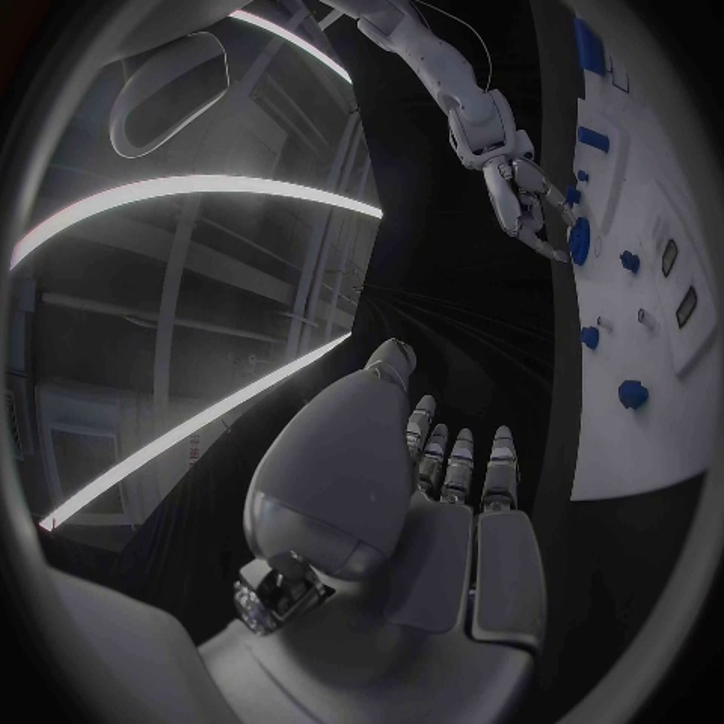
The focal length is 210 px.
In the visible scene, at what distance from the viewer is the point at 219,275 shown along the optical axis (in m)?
1.693

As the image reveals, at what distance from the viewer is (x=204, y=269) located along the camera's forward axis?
5.066 feet

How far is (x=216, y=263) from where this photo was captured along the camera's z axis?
1.638m
